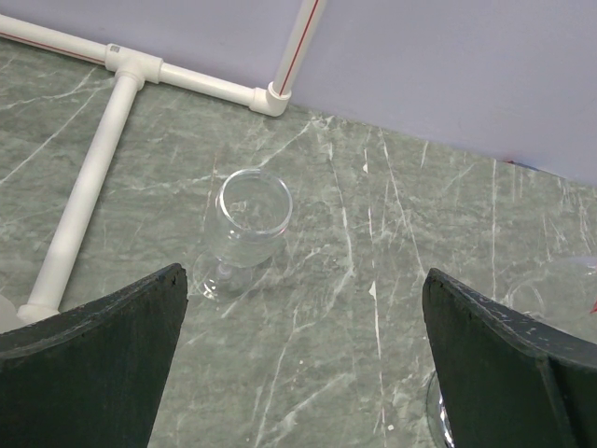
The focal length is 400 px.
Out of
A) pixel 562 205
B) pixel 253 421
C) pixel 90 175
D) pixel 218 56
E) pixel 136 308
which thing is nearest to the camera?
pixel 136 308

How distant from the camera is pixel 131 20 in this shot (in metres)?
0.514

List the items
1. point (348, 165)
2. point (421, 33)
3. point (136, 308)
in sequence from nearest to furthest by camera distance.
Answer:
1. point (136, 308)
2. point (421, 33)
3. point (348, 165)

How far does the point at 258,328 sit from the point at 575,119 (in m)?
0.608

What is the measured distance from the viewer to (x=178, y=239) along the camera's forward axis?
47.4 cm

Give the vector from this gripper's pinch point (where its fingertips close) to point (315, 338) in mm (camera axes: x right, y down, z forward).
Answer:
(19, 116, 323)

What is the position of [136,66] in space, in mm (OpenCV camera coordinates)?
(-207, -201, 527)

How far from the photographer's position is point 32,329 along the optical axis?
89mm

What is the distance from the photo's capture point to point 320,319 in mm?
484

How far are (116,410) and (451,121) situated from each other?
0.668 meters

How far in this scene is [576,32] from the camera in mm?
496

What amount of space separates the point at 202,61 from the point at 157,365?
1.702ft

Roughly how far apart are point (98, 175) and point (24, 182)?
0.075m

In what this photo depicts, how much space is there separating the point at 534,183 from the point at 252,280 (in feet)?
1.924

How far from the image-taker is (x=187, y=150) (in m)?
0.530

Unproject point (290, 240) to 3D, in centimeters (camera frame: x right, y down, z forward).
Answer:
(-0.9, 2.1, 51.9)

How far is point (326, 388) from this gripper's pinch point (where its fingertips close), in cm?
34.6

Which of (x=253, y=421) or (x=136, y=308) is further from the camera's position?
(x=253, y=421)

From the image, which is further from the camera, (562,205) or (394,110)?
(562,205)

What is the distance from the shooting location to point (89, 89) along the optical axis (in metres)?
0.522

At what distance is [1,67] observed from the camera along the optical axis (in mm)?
499

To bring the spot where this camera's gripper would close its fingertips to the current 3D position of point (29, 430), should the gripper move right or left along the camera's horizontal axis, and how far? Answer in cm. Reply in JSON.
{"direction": "left", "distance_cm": 4.9}

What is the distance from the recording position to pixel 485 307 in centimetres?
10.0

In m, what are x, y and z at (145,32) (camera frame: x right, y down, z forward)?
(-0.196, -0.247, 0.528)

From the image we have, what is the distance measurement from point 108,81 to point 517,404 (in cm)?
58.7

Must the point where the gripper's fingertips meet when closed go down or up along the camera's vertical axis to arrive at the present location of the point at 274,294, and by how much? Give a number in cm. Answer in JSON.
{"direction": "down", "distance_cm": 6.5}

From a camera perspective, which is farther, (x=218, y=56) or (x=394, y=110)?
(x=394, y=110)
